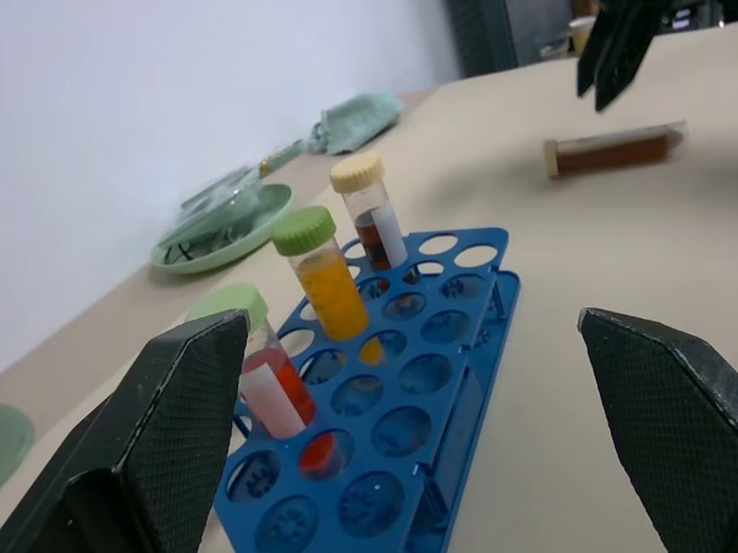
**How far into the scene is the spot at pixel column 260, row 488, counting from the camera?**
That's 22 centimeters.

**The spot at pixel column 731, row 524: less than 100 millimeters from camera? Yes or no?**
Yes

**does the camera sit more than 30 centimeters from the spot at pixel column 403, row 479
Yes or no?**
No

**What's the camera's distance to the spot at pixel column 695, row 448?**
About 7 centimeters from the camera.

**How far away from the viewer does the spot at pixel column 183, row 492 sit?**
7 centimeters.

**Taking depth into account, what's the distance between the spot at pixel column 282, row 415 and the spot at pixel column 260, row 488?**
approx 3 centimeters

